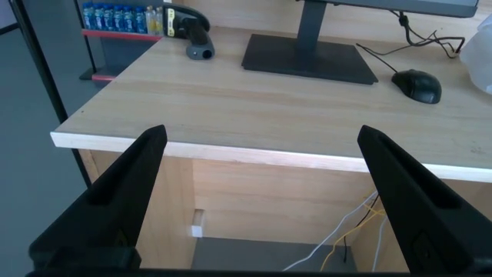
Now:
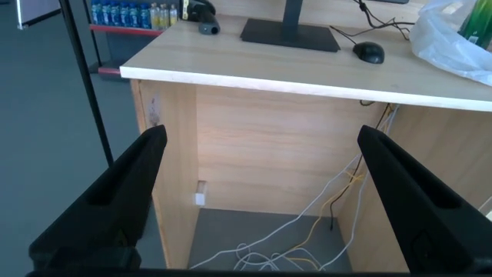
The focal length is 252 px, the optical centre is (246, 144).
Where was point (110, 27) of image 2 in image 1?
[103, 32]
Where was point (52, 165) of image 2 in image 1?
[38, 184]
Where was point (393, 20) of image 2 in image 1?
[434, 34]
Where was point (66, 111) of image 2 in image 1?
[57, 123]
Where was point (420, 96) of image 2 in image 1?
out of view
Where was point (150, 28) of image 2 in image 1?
[146, 33]
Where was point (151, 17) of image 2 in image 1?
[146, 21]
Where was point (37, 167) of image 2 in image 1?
[21, 186]
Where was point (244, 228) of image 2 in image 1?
[247, 260]
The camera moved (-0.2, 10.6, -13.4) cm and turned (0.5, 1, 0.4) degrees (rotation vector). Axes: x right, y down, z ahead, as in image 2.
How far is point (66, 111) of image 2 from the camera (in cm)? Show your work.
Same point in image 1: (57, 123)
Lens distortion: small
With the camera's turn undone = (57, 123) rotated by (-0.5, -1, -0.4) degrees = (50, 126)
Shift in x = 50 - 66 = -16 px
Pixels from centre = 50 - 246 = -196 px
Depth = (focal length * move right - pixels from centre * move ahead) / shift = (252 * (-0.2) - (-196) * (-13.4)) / (-16) = (-50.4 - 2626.4) / (-16) = -2676.8 / (-16) = 167.3 cm
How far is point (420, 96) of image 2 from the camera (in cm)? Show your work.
Same point in image 1: out of view, so can't triangulate
Depth: about 38.5 cm
